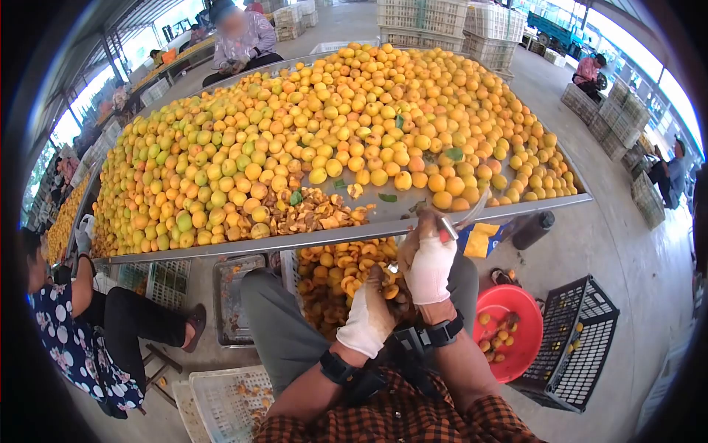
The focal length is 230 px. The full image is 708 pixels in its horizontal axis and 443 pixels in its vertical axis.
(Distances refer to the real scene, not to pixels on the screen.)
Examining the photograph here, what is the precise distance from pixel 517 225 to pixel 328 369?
3.088 ft

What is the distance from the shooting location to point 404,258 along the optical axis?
0.316 m

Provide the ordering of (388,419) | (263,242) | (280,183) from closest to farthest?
(388,419) → (263,242) → (280,183)

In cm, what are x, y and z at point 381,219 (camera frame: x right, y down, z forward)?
(3.3, -0.4, 51.1)

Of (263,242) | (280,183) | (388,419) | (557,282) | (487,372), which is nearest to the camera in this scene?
(388,419)

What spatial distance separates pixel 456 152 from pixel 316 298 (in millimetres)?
594

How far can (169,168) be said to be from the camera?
18.99 inches

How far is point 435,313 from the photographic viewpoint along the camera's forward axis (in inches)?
11.13

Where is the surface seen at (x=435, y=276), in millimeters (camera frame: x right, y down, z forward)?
(89, 73, 281)

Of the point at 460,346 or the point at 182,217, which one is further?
the point at 182,217

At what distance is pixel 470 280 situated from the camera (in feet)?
1.435

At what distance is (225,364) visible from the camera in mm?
675

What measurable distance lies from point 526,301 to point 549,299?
0.249m

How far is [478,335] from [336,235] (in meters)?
0.743

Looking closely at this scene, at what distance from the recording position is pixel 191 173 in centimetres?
47.2

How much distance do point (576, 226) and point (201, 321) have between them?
208.1cm

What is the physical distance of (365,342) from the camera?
272 mm

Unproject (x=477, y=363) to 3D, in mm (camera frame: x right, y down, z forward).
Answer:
(157, 203, 247)

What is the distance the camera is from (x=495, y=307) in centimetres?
75.6

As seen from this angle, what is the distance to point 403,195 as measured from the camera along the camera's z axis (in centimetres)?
55.9

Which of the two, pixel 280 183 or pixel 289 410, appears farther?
pixel 280 183

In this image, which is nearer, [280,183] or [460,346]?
[460,346]

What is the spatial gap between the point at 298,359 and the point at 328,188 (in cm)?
43.0
